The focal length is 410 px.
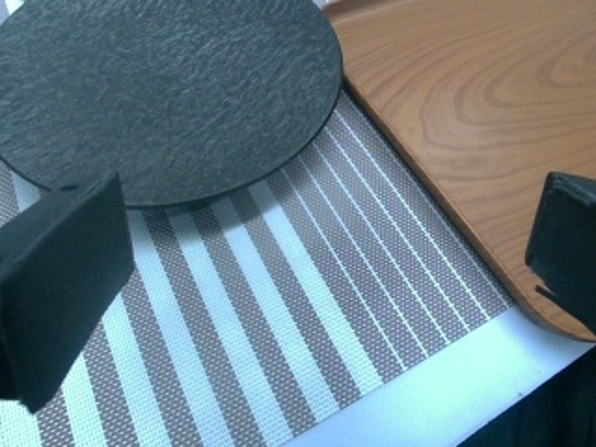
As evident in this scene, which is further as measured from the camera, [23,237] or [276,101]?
[276,101]

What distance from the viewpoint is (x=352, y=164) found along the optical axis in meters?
0.235

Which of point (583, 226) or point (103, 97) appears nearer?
point (583, 226)

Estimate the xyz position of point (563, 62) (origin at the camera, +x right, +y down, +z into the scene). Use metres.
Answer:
(0.186, -0.113, 0.277)

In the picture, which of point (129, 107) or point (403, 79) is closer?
point (129, 107)

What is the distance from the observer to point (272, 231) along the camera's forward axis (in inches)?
8.36

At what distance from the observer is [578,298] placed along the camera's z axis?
0.080m

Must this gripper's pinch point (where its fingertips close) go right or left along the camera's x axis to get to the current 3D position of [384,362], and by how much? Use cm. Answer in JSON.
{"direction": "right", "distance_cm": 3.3}

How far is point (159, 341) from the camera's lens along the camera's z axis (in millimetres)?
184

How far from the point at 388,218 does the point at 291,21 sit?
0.487 feet

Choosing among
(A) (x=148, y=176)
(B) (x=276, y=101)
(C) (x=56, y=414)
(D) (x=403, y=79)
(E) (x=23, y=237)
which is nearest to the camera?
(E) (x=23, y=237)

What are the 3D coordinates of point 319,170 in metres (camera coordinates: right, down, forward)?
(0.012, -0.030, 0.232)

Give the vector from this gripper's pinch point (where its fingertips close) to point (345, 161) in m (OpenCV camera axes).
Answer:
(0.022, -0.032, 0.128)

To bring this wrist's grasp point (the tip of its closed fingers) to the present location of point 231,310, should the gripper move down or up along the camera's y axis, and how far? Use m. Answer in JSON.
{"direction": "down", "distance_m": 0.046}

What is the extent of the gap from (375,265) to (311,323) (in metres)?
0.044

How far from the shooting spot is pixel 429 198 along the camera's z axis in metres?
0.226

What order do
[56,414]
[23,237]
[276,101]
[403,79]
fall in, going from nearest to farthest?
[23,237] < [56,414] < [276,101] < [403,79]

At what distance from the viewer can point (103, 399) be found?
17.2cm

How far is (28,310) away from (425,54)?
0.281 m

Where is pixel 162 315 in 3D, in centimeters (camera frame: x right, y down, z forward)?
(-6.3, 4.3, 18.9)

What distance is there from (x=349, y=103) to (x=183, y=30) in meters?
0.121

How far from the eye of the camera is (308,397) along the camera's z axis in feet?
0.575

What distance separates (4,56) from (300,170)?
0.183 m

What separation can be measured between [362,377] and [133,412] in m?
0.099

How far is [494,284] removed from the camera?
203 mm

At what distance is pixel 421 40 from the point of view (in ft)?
0.927

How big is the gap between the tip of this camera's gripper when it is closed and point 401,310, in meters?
0.108
